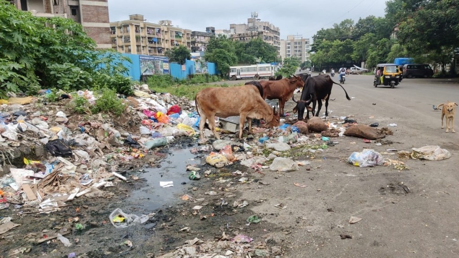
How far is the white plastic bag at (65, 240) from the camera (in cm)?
372.7
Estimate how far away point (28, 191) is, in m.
5.039
